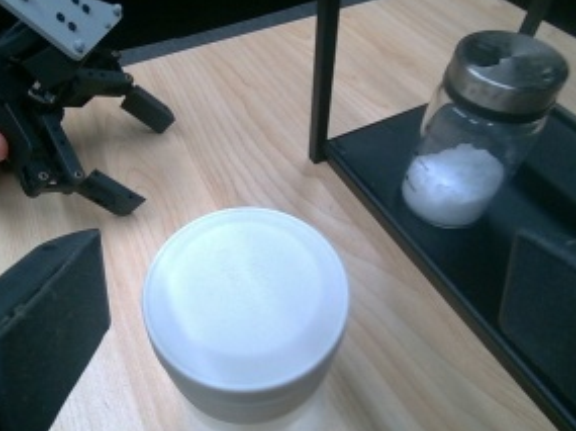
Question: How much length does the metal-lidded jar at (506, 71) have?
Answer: 4.7 in

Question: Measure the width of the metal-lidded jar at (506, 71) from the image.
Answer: 2.3 in

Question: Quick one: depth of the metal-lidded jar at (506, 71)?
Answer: 8.7 in

